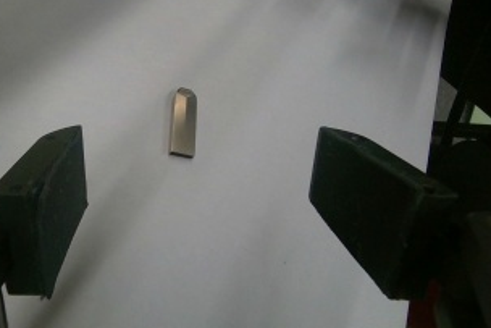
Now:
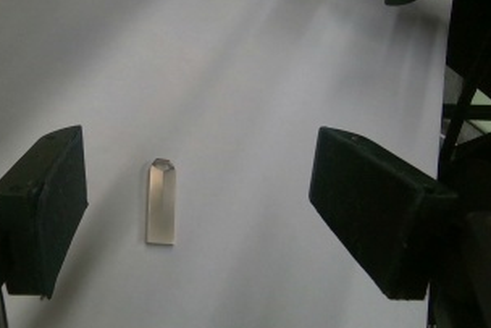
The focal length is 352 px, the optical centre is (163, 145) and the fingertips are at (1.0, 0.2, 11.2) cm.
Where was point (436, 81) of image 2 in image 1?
[434, 68]
